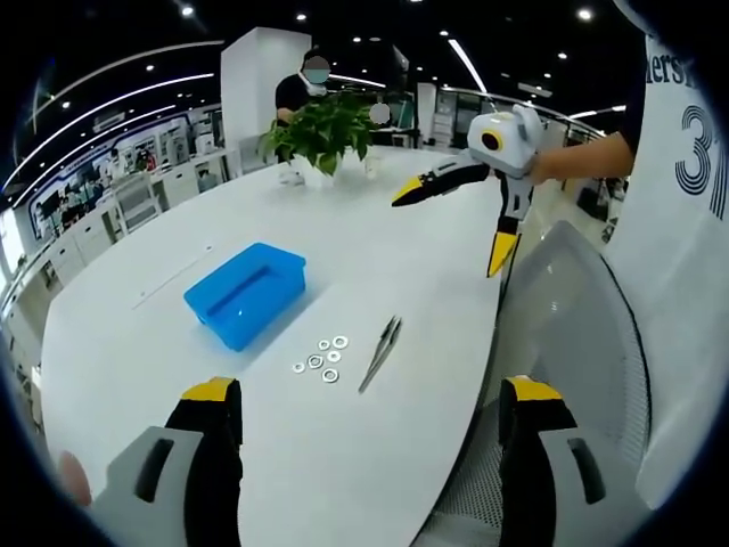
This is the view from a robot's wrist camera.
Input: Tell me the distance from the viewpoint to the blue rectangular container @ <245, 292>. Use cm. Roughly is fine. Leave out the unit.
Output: 36
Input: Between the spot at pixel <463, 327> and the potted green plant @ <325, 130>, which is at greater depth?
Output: potted green plant @ <325, 130>
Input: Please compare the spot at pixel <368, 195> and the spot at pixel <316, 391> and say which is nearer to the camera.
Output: spot at pixel <316, 391>
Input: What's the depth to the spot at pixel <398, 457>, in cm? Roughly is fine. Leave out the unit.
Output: 18
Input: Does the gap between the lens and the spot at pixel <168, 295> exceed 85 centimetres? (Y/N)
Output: N
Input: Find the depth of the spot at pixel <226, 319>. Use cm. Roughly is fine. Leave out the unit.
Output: 31
